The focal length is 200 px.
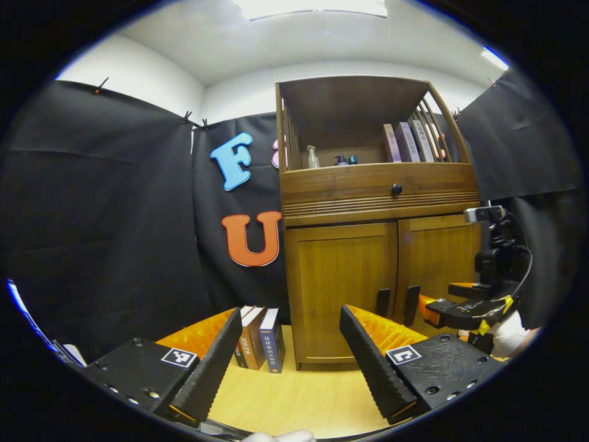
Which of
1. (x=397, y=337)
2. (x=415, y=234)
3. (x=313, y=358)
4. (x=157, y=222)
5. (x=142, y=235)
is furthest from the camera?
(x=157, y=222)

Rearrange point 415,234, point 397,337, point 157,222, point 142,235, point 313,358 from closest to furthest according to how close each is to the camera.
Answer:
point 397,337, point 415,234, point 313,358, point 142,235, point 157,222

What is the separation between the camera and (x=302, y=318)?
46.3 centimetres

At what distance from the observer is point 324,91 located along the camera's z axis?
21.38 inches

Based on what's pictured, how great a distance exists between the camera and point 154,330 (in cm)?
54.0

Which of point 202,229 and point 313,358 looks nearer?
point 313,358

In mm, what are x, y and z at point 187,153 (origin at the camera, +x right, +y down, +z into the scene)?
(-571, -413, 880)

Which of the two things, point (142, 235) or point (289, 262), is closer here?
point (289, 262)

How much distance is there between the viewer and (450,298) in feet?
1.229

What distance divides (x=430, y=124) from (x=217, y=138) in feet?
3.475

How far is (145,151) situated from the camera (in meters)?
0.636

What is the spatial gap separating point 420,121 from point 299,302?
84.6 centimetres

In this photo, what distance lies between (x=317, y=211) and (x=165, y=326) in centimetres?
83.7

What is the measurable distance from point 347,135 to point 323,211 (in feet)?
1.847

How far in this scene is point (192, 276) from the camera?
83.1 centimetres

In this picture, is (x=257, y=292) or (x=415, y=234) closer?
(x=415, y=234)

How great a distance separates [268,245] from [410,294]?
67.1cm

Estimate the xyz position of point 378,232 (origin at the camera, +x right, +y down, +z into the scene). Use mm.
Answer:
(194, 29, 425)

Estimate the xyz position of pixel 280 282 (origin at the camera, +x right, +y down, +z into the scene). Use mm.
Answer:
(-67, 338, 913)

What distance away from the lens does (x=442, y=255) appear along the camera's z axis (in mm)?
385

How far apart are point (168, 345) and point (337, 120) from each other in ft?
3.014

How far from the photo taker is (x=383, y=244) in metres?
0.425

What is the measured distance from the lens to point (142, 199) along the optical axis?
631 millimetres
